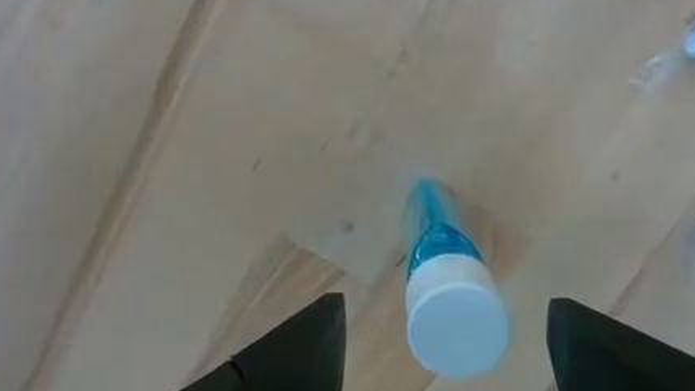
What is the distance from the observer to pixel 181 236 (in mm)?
181

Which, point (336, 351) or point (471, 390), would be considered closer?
point (336, 351)

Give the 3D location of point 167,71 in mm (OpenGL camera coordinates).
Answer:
(-55, 38, -170)

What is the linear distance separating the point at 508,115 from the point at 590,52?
1.27 inches

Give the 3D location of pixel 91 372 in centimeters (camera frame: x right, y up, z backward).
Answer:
(-9.2, -6.4, -19.3)

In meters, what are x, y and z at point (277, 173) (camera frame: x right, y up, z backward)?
(-0.022, 0.007, -0.175)

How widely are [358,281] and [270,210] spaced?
0.038 meters

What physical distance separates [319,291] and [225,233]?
37mm

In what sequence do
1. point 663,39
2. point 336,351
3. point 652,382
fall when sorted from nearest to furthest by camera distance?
1. point 652,382
2. point 336,351
3. point 663,39

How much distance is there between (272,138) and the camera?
0.173m

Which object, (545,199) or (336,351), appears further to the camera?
(545,199)

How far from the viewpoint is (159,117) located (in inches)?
6.80

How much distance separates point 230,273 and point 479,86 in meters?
0.104

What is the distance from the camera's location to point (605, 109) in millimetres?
166

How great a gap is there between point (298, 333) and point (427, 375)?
0.118 meters

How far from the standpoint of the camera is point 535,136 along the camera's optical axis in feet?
0.553

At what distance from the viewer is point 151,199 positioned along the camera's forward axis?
7.03 inches

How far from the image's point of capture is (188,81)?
17.0cm

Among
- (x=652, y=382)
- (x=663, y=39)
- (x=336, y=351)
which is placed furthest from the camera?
(x=663, y=39)

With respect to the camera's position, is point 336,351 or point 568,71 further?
point 568,71

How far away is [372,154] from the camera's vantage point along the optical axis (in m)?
0.172

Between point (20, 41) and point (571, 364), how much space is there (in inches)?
6.98

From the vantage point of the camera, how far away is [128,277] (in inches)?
7.28
